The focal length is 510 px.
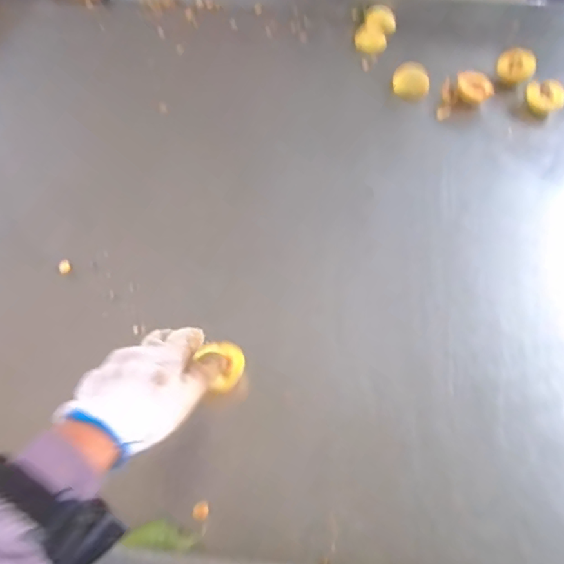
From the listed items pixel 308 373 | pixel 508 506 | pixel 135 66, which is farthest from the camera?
pixel 135 66

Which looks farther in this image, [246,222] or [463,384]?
[246,222]

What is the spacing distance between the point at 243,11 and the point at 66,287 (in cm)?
71.8

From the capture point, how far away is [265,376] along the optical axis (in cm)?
54.7

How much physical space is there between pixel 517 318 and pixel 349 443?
24.9 centimetres

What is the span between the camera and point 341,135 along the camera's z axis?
745 mm

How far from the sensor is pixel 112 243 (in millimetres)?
633

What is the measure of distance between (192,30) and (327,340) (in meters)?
0.725

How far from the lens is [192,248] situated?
2.053ft

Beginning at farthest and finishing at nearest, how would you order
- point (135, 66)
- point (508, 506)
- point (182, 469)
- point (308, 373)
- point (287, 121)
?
point (135, 66), point (287, 121), point (308, 373), point (182, 469), point (508, 506)

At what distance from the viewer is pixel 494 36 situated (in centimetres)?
103.6

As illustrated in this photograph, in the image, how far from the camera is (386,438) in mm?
505

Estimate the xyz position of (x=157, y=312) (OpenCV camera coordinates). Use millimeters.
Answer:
(-141, 34, 577)

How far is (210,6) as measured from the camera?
103.4cm

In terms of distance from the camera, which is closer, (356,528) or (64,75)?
(356,528)

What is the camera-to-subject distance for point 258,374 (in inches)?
21.56

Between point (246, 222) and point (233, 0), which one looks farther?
point (233, 0)

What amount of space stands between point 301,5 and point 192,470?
0.946m

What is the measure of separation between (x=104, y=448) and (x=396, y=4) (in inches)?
42.41

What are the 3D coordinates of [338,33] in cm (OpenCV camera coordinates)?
(10.9, -48.6, 98.9)

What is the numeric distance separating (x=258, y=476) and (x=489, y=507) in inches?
8.15

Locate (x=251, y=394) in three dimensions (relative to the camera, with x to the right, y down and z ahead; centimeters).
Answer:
(-3.2, 11.8, 53.7)

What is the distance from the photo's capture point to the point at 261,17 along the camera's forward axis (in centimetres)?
101.5
